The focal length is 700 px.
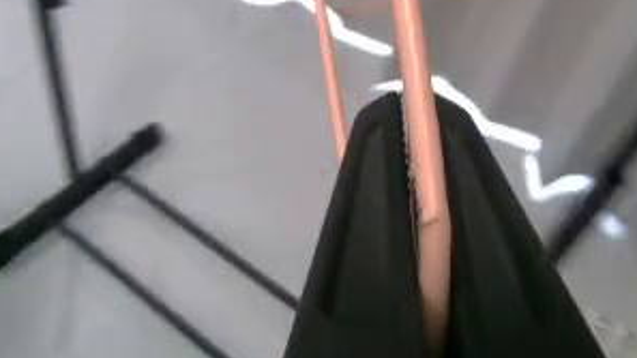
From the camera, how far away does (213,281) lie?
124.9cm

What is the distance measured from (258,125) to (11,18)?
594 mm

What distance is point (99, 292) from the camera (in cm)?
120.7

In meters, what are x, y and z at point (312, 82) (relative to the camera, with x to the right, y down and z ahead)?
(-0.014, -0.218, 1.545)

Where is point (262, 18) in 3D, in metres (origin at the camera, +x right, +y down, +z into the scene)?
(-0.132, -0.385, 1.635)

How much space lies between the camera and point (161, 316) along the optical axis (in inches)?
47.23

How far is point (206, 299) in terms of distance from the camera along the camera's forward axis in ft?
4.039

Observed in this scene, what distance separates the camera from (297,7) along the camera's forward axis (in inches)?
65.87

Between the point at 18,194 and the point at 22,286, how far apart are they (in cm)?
18.7

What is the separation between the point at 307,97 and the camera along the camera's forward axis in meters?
1.527

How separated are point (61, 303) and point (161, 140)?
0.376 meters

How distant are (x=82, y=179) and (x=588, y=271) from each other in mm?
997

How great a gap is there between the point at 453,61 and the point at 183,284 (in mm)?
755

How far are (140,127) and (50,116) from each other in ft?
0.570

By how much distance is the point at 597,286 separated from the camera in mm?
1375

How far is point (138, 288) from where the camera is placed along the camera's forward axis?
1219 mm

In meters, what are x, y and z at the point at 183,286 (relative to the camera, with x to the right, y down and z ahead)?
(-0.235, 0.185, 1.237)

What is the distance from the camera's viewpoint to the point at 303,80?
154.8cm
